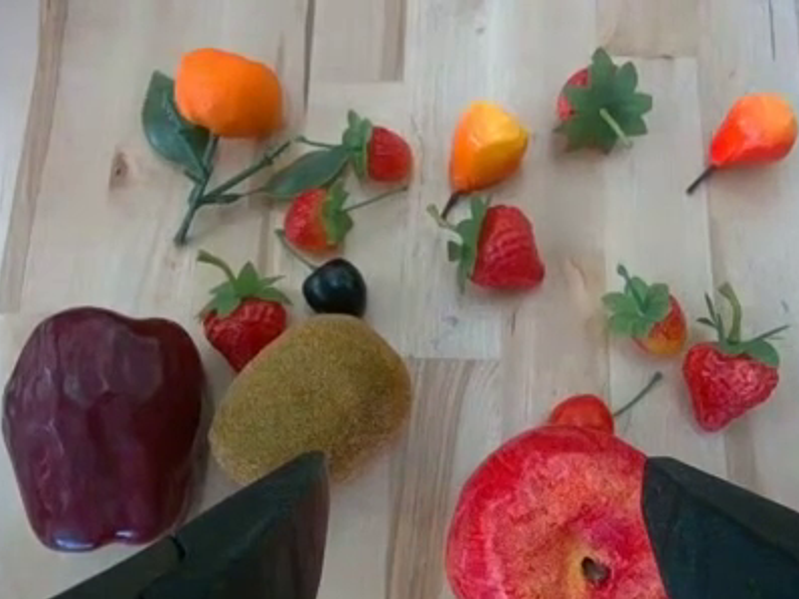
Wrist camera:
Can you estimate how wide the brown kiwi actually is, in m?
Roughly 0.068m.
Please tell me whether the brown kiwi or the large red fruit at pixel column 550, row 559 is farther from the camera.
The farther one is the brown kiwi.
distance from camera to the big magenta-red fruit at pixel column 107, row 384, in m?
Close to 0.209m.
